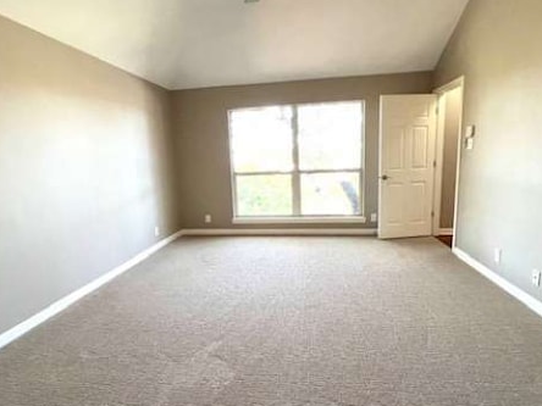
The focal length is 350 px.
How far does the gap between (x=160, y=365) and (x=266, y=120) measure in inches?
161

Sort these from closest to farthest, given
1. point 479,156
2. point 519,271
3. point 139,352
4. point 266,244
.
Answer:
point 139,352 → point 519,271 → point 479,156 → point 266,244

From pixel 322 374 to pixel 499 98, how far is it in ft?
9.80

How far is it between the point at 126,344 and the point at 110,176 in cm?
208

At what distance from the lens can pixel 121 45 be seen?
3.76 meters

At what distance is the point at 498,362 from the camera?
2181 millimetres

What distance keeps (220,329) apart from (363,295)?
1.34m

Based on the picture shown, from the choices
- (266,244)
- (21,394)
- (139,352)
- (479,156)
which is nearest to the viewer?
(21,394)

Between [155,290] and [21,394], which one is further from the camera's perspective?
[155,290]

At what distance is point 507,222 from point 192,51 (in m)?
4.14

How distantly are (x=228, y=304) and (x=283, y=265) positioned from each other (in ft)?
3.81

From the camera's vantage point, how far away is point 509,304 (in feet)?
9.68

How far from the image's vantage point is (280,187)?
5644 mm

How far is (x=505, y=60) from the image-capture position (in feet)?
10.6

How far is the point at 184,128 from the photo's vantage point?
18.4 feet

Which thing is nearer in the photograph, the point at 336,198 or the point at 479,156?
the point at 479,156

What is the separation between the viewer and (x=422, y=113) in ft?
16.4

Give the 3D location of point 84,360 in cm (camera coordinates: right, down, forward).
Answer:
(-124, 105, 231)

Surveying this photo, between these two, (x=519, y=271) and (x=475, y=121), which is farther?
(x=475, y=121)

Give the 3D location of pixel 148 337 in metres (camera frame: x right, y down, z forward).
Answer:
(-0.91, 1.00, 2.58)

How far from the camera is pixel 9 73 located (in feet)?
8.58

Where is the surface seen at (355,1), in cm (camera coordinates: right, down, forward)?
(94, -224, 395)

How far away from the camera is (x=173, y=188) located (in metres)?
5.58
